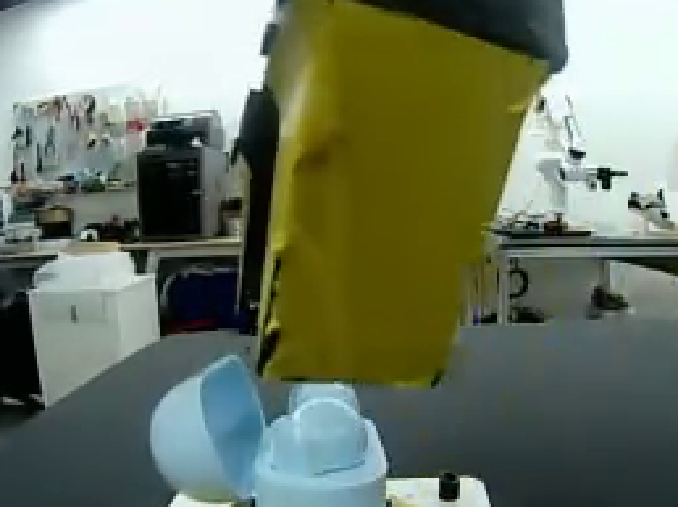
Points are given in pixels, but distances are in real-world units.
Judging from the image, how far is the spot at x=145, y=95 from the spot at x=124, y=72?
The distance is about 26.3 cm.
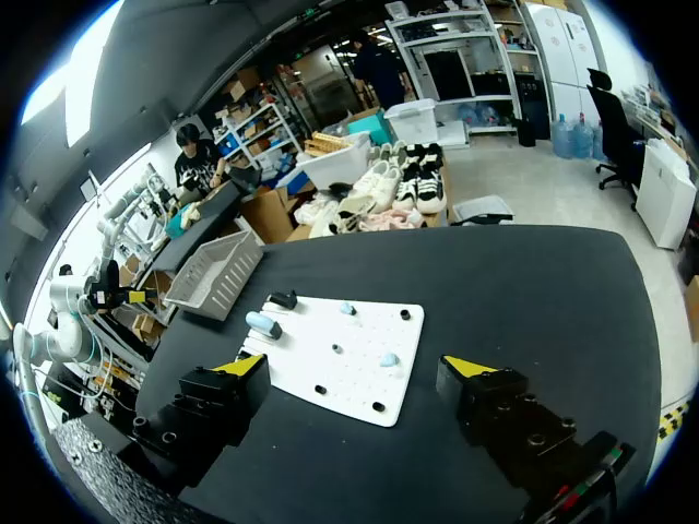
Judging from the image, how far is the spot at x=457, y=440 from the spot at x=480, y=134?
The distance is about 338.4 cm.
